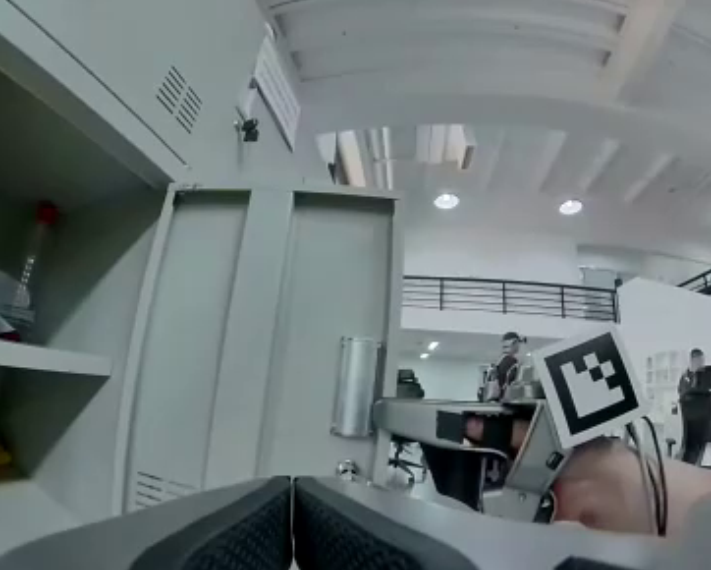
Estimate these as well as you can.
- the surface at x=234, y=242 observed depth: 0.283 m.
- depth to the surface at x=42, y=166: 0.233 m.
- point-to-point distance the surface at x=32, y=341–the surface at x=533, y=468: 0.605 m.
- the surface at x=533, y=468 z-depth: 0.158 m.
- closer: the surface at x=262, y=484 or the surface at x=437, y=95: The surface at x=262, y=484.
- distance from camera to the surface at x=32, y=341: 0.276 m.
- camera-to-surface at x=521, y=396 distance: 0.193 m.
